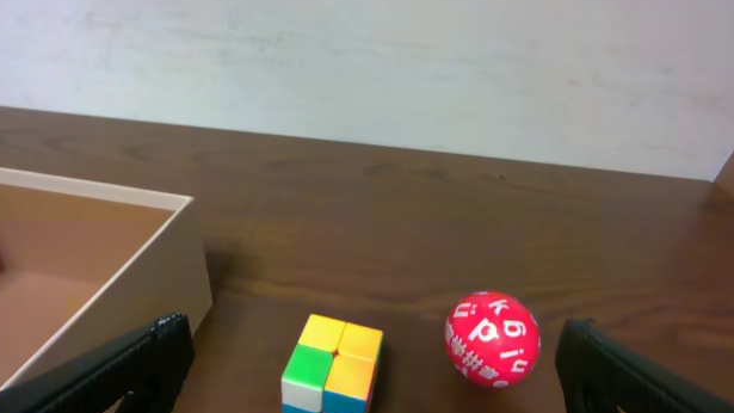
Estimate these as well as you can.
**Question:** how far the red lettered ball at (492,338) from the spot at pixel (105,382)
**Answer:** 21.9 cm or so.

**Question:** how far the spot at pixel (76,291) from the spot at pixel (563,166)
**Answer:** 63.7 cm or so.

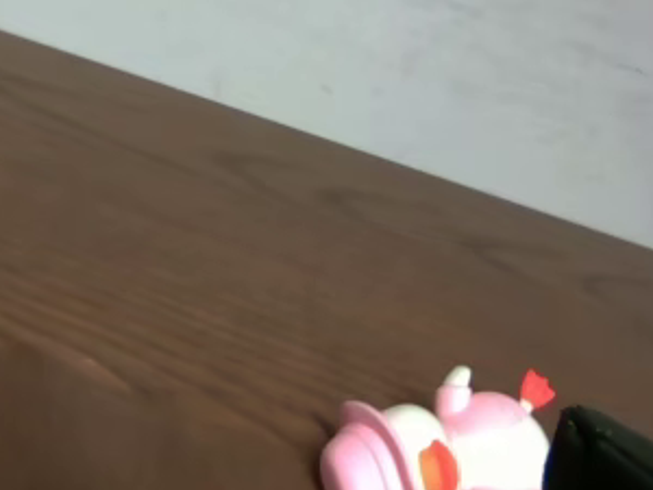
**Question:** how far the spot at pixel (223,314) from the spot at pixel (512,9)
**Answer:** 35.0 cm or so.

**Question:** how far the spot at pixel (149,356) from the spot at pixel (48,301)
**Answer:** 5.8 cm or so.

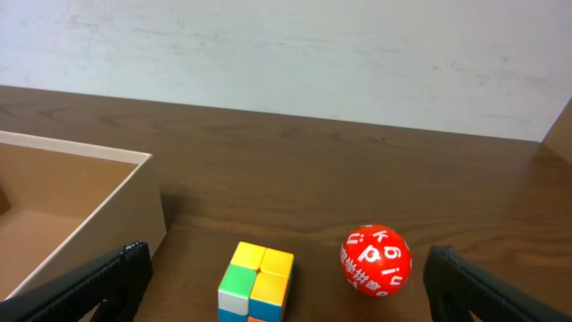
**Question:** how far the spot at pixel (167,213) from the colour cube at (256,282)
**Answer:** 17.2 cm or so.

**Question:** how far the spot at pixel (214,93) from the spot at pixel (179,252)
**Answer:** 38.4 cm or so.

